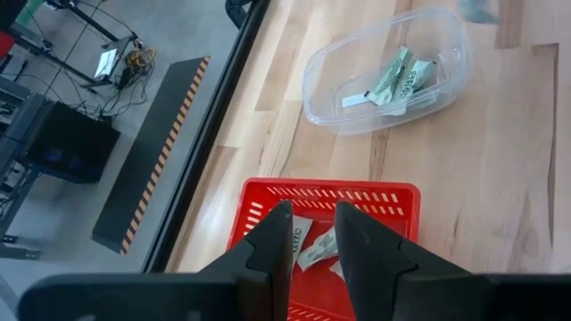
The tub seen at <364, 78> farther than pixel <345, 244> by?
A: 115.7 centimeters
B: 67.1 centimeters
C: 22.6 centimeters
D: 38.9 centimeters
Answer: C
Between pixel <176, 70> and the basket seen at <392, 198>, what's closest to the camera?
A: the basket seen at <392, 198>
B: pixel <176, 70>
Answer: A
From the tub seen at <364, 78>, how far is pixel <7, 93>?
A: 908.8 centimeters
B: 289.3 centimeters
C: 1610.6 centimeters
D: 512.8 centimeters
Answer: B
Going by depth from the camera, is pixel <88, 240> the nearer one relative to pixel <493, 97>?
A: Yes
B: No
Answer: B
